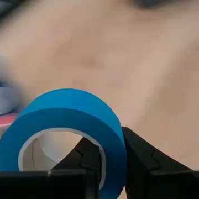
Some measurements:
The range from the camera to the spot at pixel (178, 161) is 27.2 centimeters.
The range from the camera to the spot at pixel (178, 95) is 31.3 centimeters.
Measured point to point, the spot at pixel (66, 111) and the spot at pixel (178, 161) are 25.5 centimeters apart.
Along the camera's viewing axis, the spot at pixel (176, 44) is 35.5 centimeters out.
From the viewpoint of this photo, the spot at pixel (176, 78) is 32.5 centimeters away.
The picture puts the spot at pixel (177, 40) at a depth of 35.8 centimeters.
